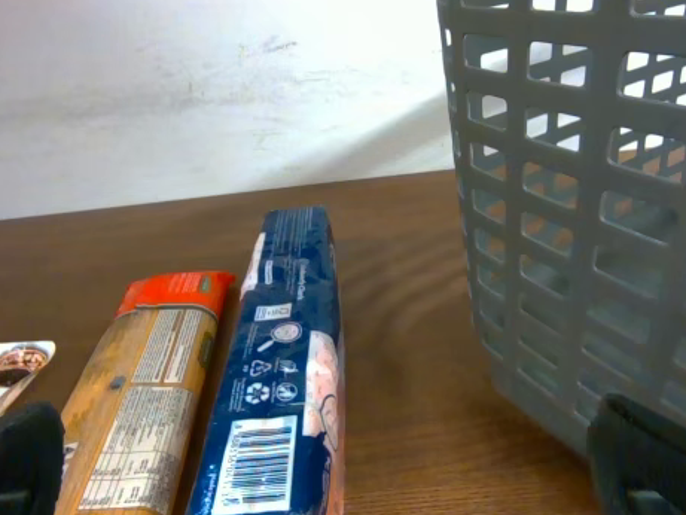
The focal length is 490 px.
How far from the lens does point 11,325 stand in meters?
0.437

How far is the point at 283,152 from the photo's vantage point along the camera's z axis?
61.1 cm

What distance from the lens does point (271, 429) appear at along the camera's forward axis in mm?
218

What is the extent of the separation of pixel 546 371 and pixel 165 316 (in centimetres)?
27.0

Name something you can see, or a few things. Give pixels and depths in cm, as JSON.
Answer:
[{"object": "blue packet", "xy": [281, 375], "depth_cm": 24.6}]

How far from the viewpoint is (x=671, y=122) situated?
132 millimetres

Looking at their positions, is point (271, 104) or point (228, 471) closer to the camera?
point (228, 471)

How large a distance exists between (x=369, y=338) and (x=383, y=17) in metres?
0.366

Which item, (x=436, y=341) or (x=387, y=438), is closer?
(x=387, y=438)

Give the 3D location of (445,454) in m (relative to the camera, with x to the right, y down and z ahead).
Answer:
(0.060, 0.115, 0.280)

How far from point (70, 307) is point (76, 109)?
261mm

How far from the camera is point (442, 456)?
27.9 centimetres

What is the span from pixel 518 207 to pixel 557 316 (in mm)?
55

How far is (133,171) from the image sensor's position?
0.617 meters

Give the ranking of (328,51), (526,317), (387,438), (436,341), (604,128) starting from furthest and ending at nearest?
(328,51) → (436,341) → (387,438) → (526,317) → (604,128)

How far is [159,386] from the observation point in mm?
312

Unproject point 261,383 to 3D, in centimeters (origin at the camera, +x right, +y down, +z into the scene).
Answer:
(-4.1, 6.3, 24.3)

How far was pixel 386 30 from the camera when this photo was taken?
1.768 ft
